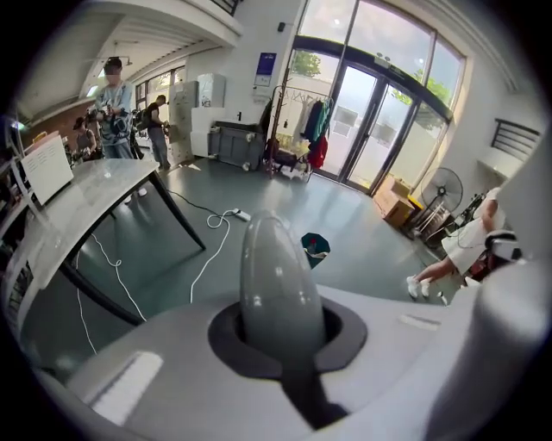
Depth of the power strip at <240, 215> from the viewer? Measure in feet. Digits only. 4.2
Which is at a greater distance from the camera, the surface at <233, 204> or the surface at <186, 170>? surface at <186, 170>
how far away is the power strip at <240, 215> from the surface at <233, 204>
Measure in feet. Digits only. 0.8
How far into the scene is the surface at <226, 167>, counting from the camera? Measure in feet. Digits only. 6.9
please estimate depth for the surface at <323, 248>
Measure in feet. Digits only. 3.1
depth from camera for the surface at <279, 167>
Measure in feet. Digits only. 7.6
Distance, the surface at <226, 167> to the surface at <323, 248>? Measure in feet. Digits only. 6.8
